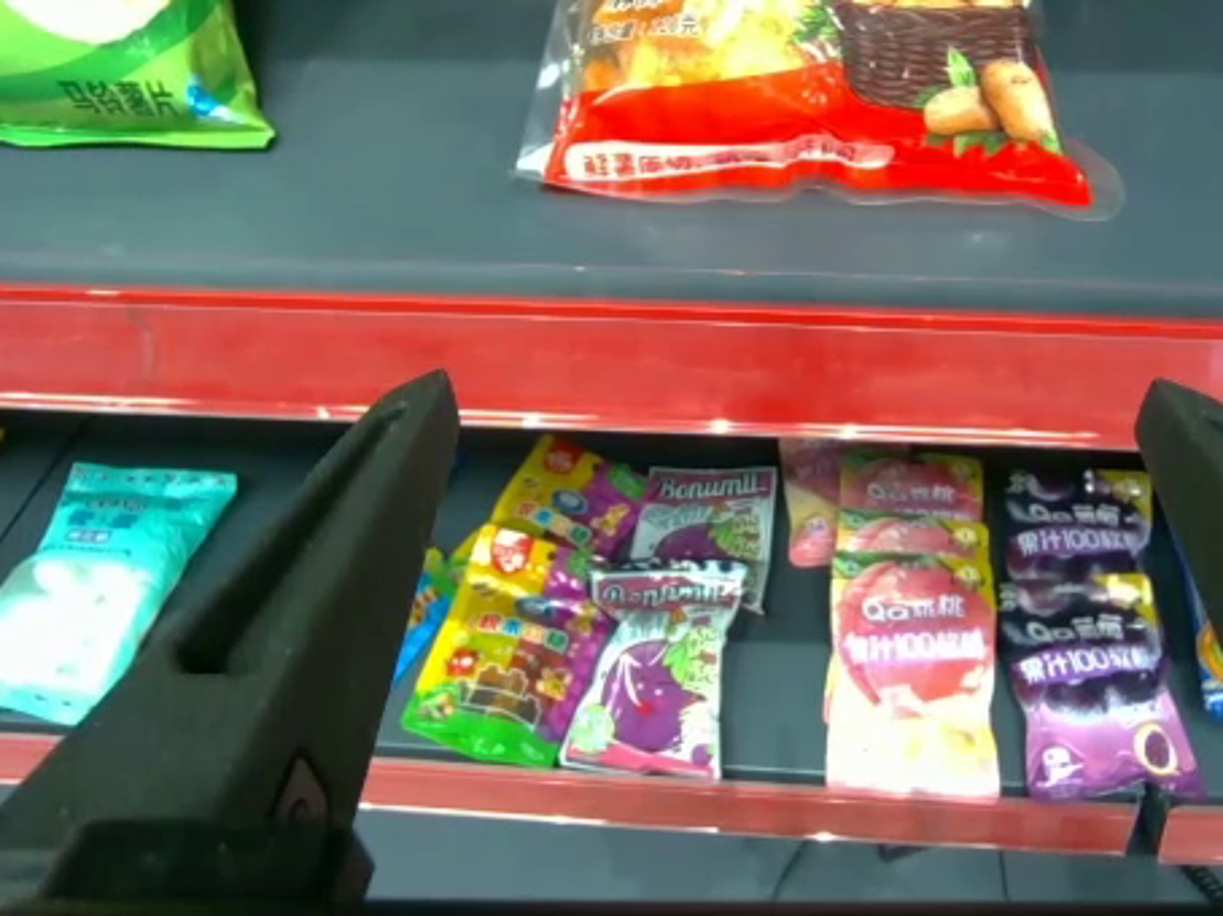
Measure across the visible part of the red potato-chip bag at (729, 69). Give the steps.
Real size ≈ 16.4 cm
Endpoints: (546, 63), (1047, 80)
Size in pixels = √((1047 - 546)² + (80 - 63)²) = 501 px
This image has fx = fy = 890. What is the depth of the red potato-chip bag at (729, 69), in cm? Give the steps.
Distance = focal length · real size / size in pixels = 890 · 16.4 / 501 = 29.1 cm
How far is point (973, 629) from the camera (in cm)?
61.3
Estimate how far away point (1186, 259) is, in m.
0.270
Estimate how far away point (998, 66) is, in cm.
27.1
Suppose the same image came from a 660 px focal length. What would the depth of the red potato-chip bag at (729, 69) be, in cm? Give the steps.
Distance = focal length · real size / size in pixels = 660 · 16.4 / 501 = 21.6 cm
